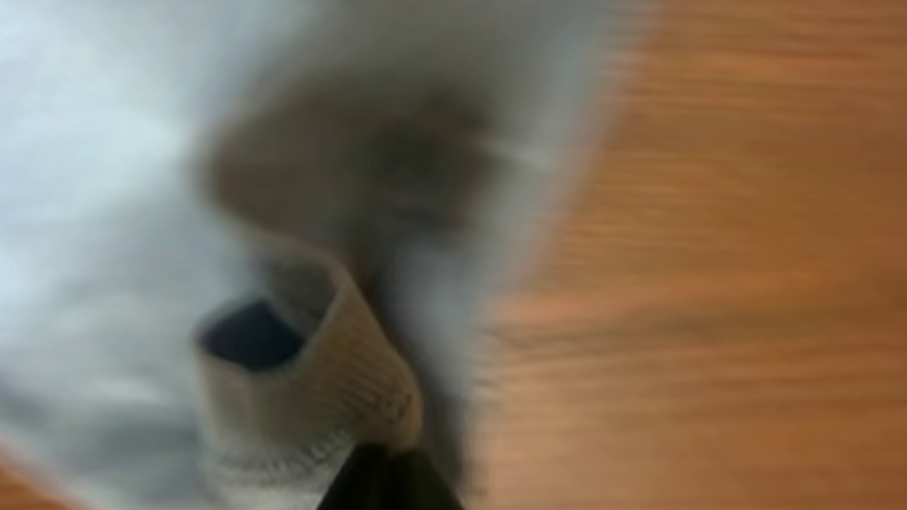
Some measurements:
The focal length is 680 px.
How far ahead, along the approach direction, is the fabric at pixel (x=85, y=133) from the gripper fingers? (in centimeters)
About 6 cm.
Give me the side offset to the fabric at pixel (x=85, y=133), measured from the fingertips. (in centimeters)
Left: 6 cm.
